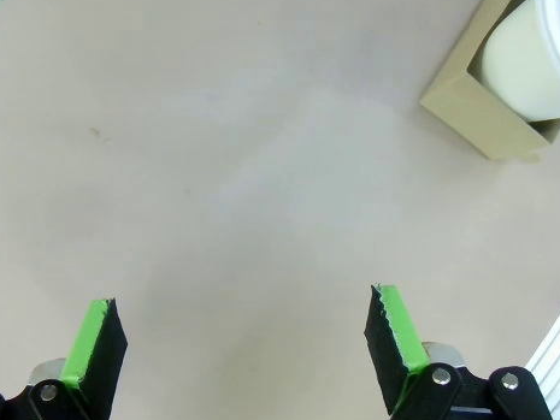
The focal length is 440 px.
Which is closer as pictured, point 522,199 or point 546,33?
point 546,33

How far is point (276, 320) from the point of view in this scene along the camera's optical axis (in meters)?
0.342

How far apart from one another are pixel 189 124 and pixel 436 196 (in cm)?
21.0

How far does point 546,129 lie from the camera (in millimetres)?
273

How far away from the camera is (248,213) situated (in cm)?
34.1

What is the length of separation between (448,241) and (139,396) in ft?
0.956

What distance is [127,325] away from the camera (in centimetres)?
33.6

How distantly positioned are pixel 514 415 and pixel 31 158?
0.377 meters

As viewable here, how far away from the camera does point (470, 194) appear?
0.349 meters

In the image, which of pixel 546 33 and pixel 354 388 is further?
pixel 354 388

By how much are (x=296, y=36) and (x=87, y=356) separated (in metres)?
0.308

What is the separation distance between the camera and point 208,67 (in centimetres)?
33.9

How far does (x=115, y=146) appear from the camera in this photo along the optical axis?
1.101 feet

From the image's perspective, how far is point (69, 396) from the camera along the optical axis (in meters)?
0.087

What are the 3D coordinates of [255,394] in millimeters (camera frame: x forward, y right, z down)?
(341, -18, 153)

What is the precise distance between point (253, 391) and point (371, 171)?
0.204 meters

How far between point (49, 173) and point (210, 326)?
186mm

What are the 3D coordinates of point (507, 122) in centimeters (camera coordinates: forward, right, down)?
(27.1, 15.9, -5.9)

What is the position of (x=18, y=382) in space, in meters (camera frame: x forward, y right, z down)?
(0.331, -0.237, 0.164)

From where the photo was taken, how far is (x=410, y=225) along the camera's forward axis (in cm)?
34.7
